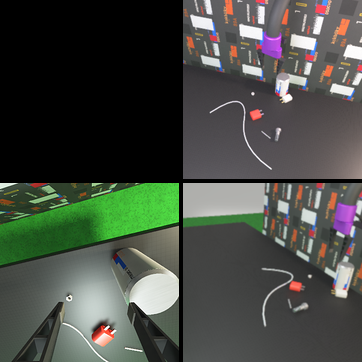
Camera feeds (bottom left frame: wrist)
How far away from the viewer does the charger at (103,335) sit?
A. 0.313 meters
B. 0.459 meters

A

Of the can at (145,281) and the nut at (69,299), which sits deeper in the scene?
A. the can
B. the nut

B

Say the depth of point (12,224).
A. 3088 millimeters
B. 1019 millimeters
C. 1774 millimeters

B

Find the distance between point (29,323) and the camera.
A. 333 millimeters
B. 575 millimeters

A

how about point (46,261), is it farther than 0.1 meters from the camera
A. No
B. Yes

B

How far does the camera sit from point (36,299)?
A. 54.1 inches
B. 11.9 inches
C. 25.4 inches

B

